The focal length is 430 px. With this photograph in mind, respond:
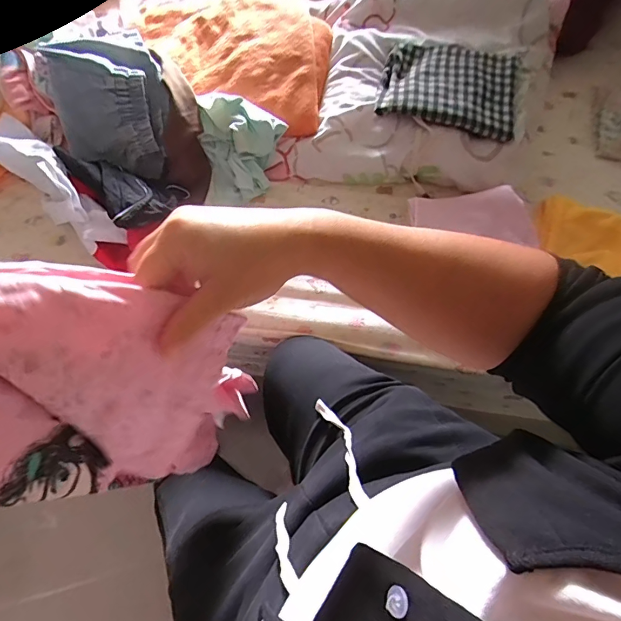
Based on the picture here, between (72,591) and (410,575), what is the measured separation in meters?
1.75

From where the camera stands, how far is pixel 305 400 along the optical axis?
547 millimetres

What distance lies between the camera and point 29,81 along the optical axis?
0.71 metres

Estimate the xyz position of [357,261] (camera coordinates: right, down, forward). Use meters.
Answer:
(0.031, -0.032, 0.279)

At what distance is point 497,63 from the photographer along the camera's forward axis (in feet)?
2.36

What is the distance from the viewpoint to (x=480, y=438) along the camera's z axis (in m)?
0.47

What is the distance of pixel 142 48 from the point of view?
0.69m

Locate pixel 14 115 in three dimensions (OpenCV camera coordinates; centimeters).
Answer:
(-50.6, -33.3, 73.1)

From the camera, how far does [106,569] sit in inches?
61.00

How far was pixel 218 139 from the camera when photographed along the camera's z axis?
731mm

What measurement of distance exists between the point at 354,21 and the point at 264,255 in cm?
78.9

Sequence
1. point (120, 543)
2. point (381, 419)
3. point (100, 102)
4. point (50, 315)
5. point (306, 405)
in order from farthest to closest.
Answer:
point (120, 543), point (100, 102), point (306, 405), point (381, 419), point (50, 315)

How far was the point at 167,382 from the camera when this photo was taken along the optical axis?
0.935 ft

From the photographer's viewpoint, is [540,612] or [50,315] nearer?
[540,612]

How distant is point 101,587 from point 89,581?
49 mm

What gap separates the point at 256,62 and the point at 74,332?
686mm

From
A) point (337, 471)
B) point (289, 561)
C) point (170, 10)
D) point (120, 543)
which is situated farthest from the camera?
point (120, 543)

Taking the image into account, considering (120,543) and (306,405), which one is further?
(120,543)

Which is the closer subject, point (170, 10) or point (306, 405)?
point (306, 405)

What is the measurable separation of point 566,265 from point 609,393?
98 mm

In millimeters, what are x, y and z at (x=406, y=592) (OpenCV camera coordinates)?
(46, 134, 204)

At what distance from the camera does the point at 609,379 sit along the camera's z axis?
23.7 centimetres

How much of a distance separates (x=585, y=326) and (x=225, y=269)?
228 millimetres
